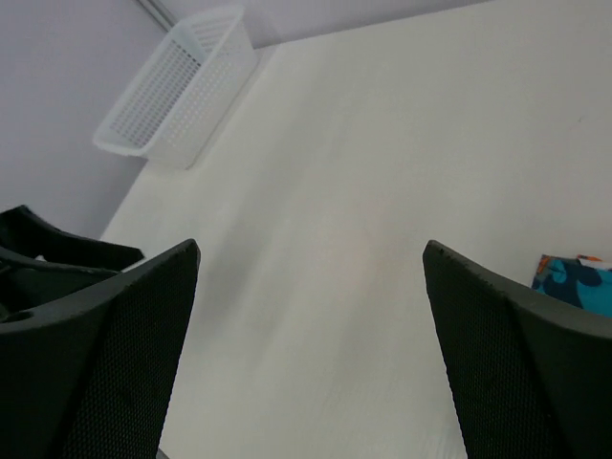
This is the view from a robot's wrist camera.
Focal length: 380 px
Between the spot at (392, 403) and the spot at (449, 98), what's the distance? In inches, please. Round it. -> Best guess: 13 inches.
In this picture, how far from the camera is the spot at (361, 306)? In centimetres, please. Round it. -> Depth: 38 centimetres.
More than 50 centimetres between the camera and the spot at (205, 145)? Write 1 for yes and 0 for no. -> 1
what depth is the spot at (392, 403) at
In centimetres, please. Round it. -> 32 centimetres from the camera.
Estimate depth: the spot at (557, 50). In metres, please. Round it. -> Roughly 0.39 metres from the viewpoint.
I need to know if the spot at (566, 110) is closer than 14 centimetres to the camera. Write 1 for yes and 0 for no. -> 0
